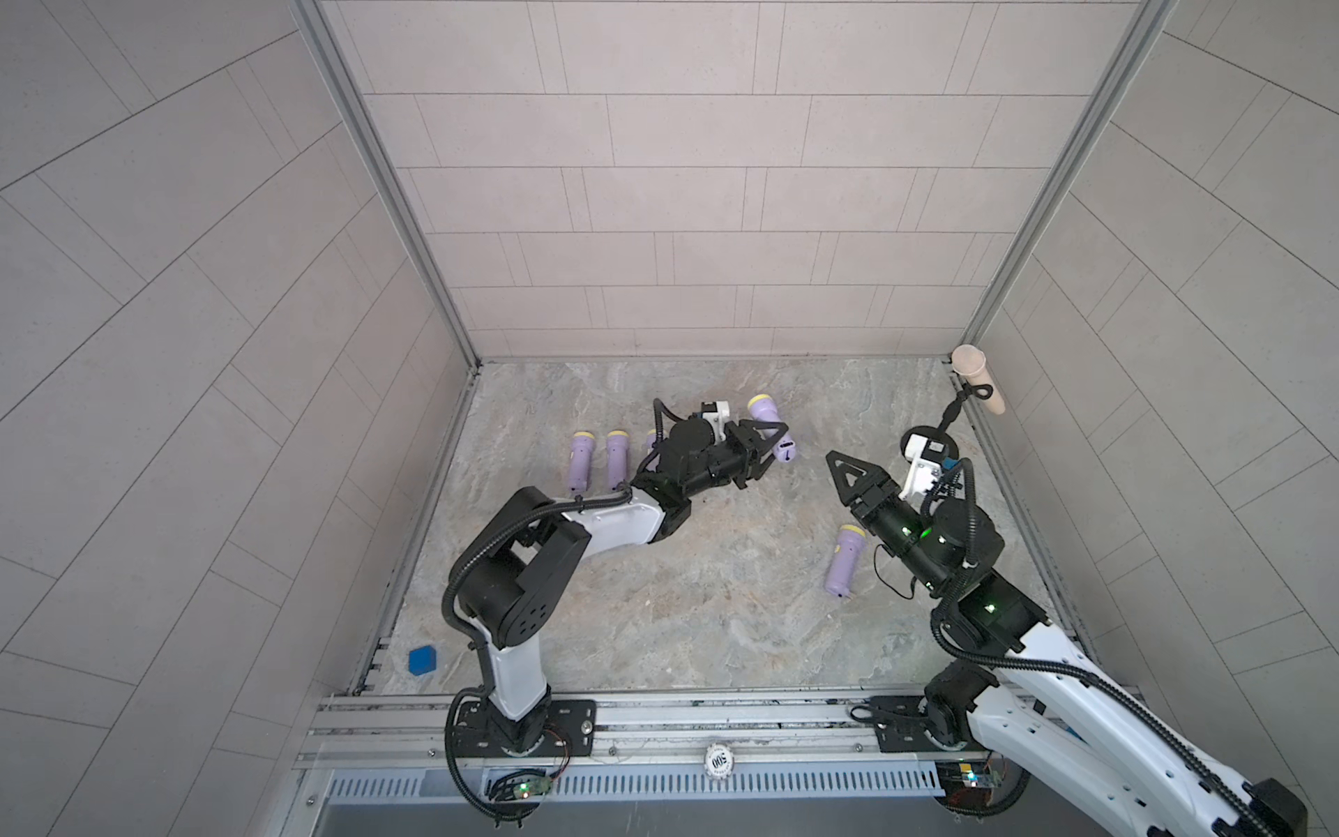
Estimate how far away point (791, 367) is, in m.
1.202
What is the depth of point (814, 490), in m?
0.993
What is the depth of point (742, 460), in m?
0.752
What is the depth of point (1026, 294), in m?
1.018
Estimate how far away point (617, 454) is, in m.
1.006
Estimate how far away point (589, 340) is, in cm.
121.0
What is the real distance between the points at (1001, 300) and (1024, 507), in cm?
42.9
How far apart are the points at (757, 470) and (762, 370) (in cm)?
46.4
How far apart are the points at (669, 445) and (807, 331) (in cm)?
64.3
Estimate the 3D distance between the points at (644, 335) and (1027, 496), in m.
0.873
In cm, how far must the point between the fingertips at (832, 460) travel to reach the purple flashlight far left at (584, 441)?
50.2
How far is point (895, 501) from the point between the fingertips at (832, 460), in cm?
10.4
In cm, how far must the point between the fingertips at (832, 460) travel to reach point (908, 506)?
11.6
